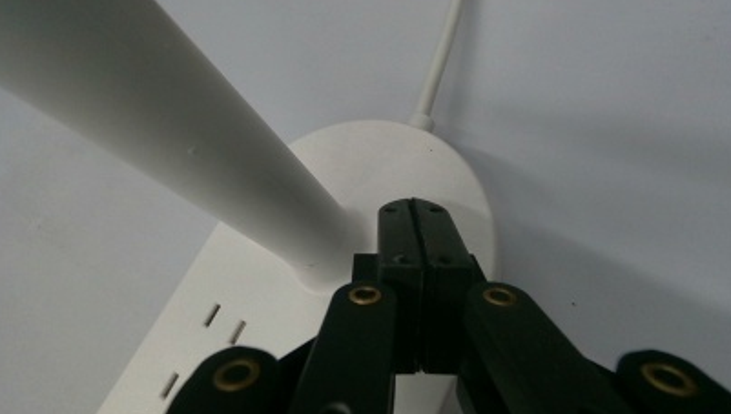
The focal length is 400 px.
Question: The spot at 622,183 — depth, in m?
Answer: 0.13

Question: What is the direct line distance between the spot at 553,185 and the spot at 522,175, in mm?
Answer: 11

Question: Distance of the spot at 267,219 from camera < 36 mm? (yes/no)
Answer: no

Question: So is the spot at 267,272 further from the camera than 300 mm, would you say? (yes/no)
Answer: no

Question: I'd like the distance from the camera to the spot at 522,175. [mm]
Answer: 143

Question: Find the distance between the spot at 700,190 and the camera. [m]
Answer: 0.12

